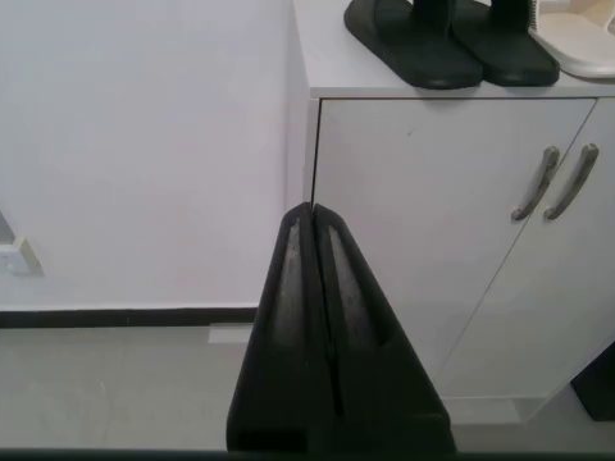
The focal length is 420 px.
Between the spot at <155, 147> and the spot at <598, 251>, the nearer to the camera turns out to be the spot at <598, 251>.
The range offset of the spot at <236, 274> beyond the spot at <162, 46> is 37.9 cm.
Given the spot at <341, 58> and the spot at <572, 258>, the farther one from the lens is the spot at <572, 258>.
